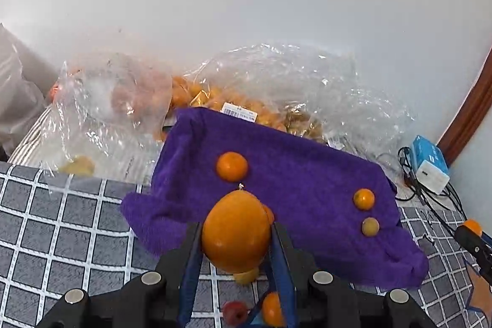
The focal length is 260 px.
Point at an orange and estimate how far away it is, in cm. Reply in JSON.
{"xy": [231, 164], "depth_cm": 32.0}
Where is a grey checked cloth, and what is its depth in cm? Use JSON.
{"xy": [42, 234], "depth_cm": 20.6}
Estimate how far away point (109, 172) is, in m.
0.29
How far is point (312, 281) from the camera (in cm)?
7.3
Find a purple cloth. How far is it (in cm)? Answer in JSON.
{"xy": [308, 183], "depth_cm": 37.3}
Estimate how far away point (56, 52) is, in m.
0.41
